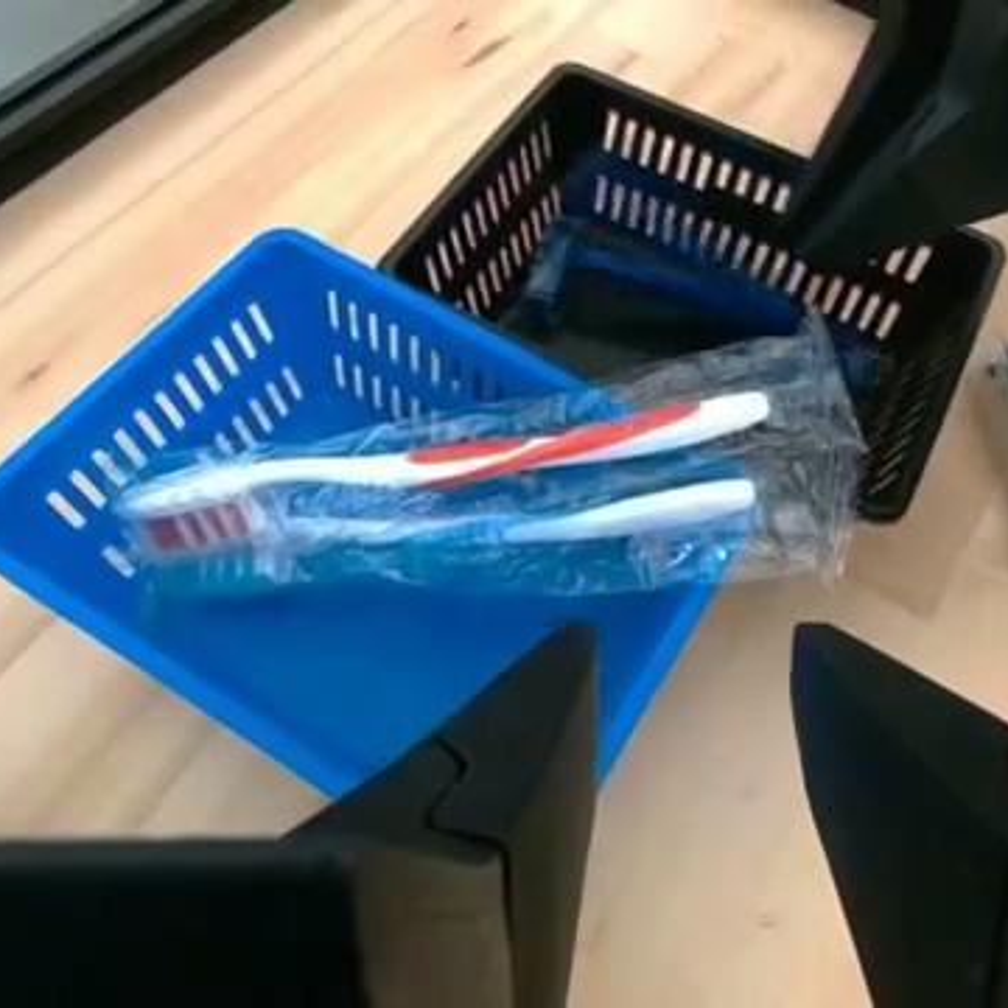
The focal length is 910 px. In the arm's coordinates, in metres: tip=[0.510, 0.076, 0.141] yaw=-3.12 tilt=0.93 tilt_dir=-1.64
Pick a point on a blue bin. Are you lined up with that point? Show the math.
Blue bin: at (194, 393)
Going straight down, the gripper lands at: (594, 891)
Gap right in the image ≈ -0.113 m
Gap up in the image ≈ 0.113 m
Image right, in the arm's axes = (cos(yaw), sin(yaw)) = (cos(-3.12), sin(-3.12)) = (-1.000, -0.022)
Image up, in the arm's axes = (-sin(yaw), cos(yaw)) = (0.022, -1.000)
Move = gap right × image right + gap up × image up = -0.113 × (-1.000, -0.022) + 0.113 × (0.022, -1.000) = (0.115, -0.111) m
Goal = tip + move = (0.510, 0.076) + (0.115, -0.111) = (0.625, -0.035) m
Length of the move = √(0.115² + (-0.111)²) = 0.160 m
Lined up (within 0.02 m)? 0.160 ≥ 0.02, so no
